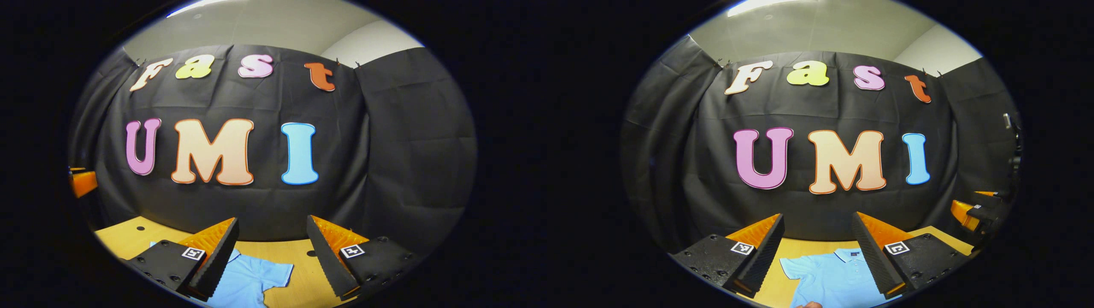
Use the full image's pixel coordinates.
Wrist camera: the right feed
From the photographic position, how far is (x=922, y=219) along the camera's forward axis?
54.3 cm

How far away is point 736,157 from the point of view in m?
0.57

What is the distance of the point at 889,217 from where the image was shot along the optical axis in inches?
21.42

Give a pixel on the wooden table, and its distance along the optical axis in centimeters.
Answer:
(799, 248), 48.9 centimeters

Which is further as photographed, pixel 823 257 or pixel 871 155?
pixel 871 155

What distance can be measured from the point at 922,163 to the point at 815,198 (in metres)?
0.56

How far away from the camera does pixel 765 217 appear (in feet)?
1.86

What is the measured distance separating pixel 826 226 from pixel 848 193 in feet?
0.70

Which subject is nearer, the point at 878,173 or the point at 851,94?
the point at 878,173

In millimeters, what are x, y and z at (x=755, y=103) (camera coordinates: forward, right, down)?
(624, -350, -327)

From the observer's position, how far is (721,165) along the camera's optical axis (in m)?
0.56

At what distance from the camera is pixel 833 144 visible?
576mm

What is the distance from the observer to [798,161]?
57.2 cm

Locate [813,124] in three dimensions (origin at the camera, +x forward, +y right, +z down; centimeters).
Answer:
(59.9, -3.1, -16.7)

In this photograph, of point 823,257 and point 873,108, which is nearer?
point 823,257

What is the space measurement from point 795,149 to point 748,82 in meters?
0.61

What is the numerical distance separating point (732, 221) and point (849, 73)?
118.5 cm

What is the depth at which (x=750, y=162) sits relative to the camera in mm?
563

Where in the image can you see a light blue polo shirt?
(831, 276)
